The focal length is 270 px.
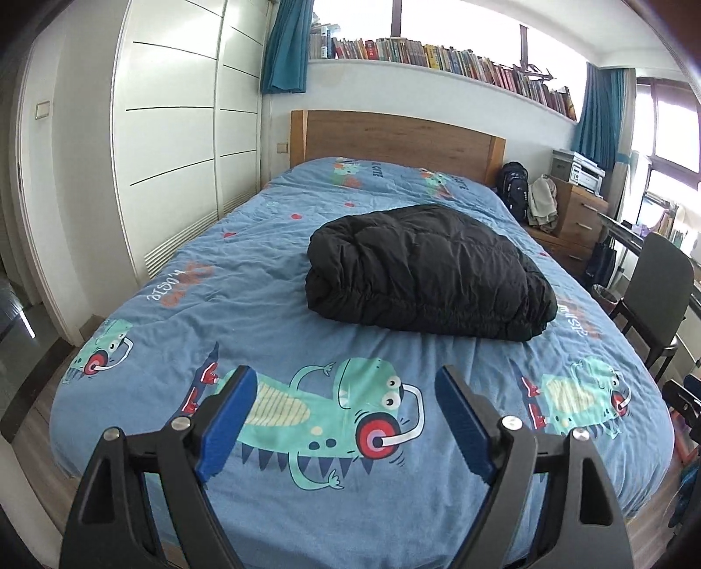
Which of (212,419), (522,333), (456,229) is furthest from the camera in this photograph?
(456,229)

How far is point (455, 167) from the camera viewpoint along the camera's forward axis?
1699 millimetres

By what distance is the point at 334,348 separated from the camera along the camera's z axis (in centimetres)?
46.1

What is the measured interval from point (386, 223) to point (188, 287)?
0.508 metres

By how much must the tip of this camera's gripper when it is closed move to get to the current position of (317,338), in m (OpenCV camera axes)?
(-0.051, 0.044, 0.350)

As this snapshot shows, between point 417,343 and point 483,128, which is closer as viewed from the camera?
point 417,343

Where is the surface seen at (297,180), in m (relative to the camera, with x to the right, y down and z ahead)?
(-0.290, -0.688, 1.485)

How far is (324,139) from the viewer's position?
173.6 cm

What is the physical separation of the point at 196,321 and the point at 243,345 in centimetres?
14.1

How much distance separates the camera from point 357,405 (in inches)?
14.55

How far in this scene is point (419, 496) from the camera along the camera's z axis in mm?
256

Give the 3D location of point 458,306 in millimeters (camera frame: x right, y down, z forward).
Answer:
(200, 20, 451)

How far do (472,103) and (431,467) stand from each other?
2164 millimetres

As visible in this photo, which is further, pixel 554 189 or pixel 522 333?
pixel 554 189

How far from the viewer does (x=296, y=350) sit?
456 mm

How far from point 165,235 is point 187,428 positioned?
4.196 ft

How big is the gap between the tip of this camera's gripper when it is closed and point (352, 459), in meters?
0.246

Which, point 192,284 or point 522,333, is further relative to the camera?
point 192,284

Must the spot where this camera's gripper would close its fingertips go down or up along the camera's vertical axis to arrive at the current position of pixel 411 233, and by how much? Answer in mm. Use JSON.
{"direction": "up", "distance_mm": 156}

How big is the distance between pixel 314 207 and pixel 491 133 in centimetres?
152.9

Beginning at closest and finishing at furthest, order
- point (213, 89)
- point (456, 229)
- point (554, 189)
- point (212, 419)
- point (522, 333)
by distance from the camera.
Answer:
point (212, 419) → point (522, 333) → point (456, 229) → point (213, 89) → point (554, 189)

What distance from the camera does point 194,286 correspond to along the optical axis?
0.608 m

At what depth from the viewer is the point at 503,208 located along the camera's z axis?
140.5 cm

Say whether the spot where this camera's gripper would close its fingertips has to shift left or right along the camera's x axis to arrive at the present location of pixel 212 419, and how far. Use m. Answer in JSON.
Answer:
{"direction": "left", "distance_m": 0.045}

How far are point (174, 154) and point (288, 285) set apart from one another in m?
0.952

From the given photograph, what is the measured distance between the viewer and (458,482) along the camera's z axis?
267 millimetres

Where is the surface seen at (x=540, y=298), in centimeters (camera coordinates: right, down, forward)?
(39.3, 0.7, 44.1)
